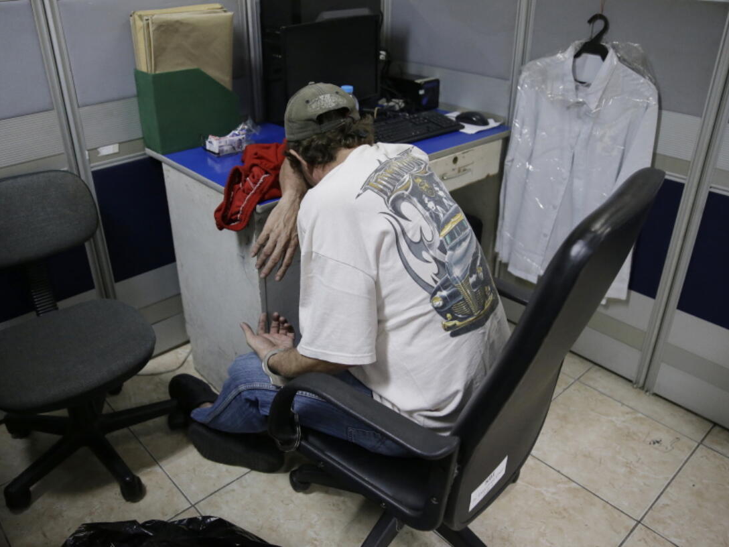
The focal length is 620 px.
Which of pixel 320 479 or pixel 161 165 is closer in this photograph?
pixel 320 479

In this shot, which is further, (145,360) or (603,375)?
(603,375)

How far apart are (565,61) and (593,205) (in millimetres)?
479

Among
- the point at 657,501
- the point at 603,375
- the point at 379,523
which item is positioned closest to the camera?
the point at 379,523

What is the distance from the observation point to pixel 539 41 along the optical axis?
6.95ft

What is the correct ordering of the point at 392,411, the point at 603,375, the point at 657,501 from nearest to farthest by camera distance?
the point at 392,411, the point at 657,501, the point at 603,375

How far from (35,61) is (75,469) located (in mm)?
1203

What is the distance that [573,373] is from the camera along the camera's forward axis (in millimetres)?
2347

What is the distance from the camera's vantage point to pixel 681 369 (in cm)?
214

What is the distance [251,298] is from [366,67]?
3.40ft

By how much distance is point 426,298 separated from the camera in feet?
3.93

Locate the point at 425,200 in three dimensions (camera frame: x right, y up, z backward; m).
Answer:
(0.12, 0.14, -1.23)

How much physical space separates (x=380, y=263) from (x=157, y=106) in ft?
3.55

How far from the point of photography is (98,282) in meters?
2.13

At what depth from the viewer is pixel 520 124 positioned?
87.2 inches

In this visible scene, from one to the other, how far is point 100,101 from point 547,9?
147 cm

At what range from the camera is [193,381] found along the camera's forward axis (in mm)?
2052

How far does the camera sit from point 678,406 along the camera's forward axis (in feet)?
7.23

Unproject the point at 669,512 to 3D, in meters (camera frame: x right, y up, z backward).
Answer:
(0.87, -0.68, -1.80)

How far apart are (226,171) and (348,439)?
887 mm

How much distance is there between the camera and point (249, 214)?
161 centimetres

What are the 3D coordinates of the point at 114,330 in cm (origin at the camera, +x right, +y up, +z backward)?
(-71, -16, -175)

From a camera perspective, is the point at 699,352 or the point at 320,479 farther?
the point at 699,352
